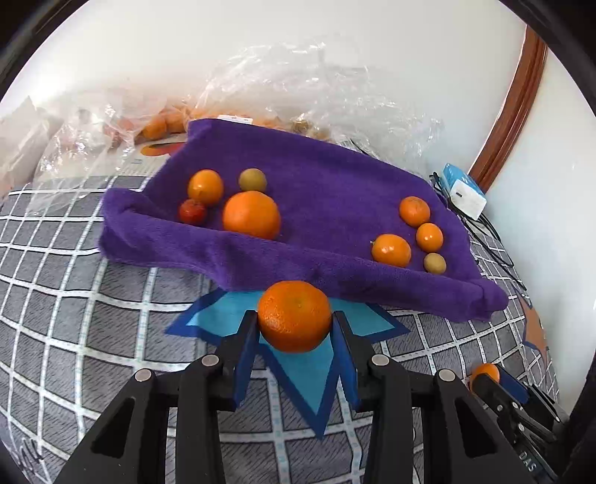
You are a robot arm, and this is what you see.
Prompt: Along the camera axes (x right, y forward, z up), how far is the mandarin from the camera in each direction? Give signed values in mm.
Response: (0, 106, -28)

